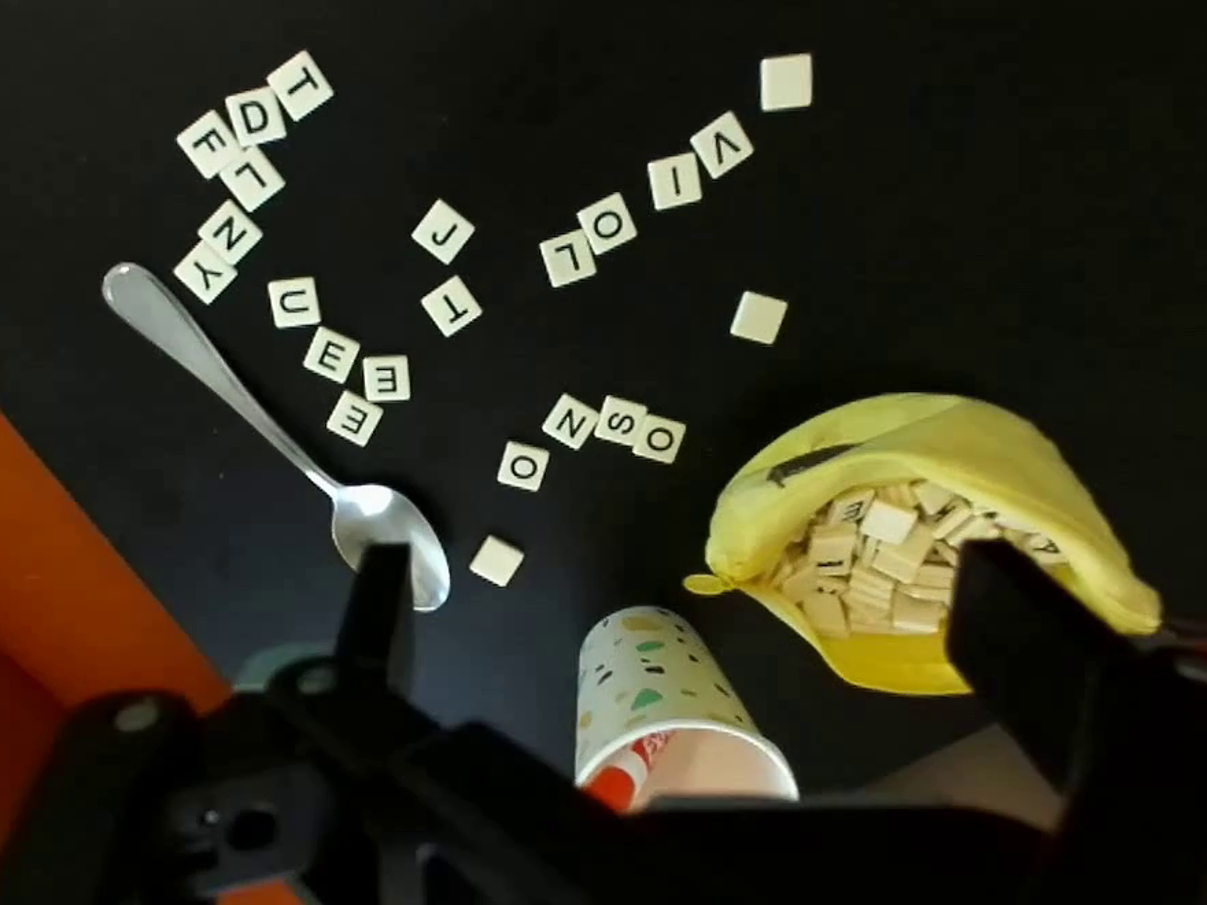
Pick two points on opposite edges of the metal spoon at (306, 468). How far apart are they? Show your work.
Real span ≈ 19.5 cm
Endpoints: (102, 288), (447, 593)
Apparent span = √((447 - 102)² + (593 - 288)²) = 460 px
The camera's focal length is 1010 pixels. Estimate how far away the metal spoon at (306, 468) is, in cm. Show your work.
Depth = focal length × real span / apparent span = 1010 × 19.5 / 460 = 42.8 cm
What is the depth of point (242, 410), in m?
0.430
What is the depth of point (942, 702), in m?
0.503
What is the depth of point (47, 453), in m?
0.442
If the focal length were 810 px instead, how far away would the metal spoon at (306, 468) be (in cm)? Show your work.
Depth = focal length × real span / apparent span = 810 × 19.5 / 460 = 34.3 cm
